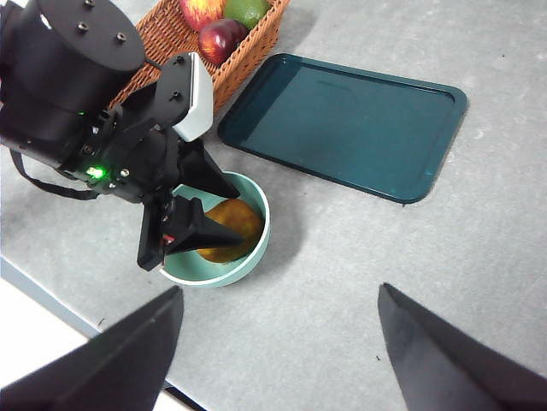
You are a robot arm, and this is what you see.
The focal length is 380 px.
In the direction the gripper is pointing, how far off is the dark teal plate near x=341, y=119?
14.1 in or so.
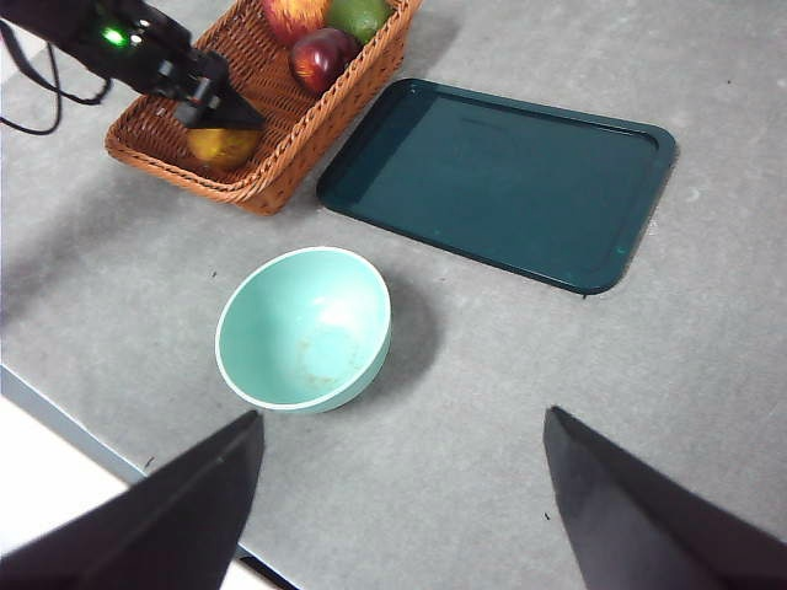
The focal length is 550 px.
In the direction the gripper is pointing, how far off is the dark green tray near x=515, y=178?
13.7 in or so.
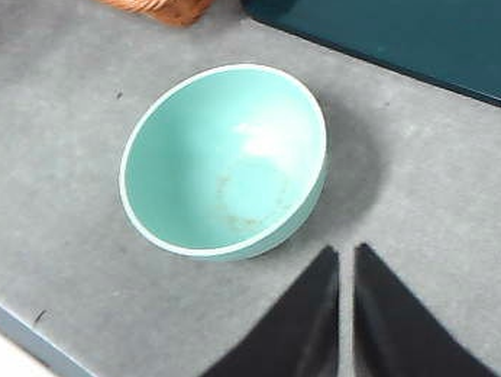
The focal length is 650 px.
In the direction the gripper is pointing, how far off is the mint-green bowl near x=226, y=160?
10.9 in or so.
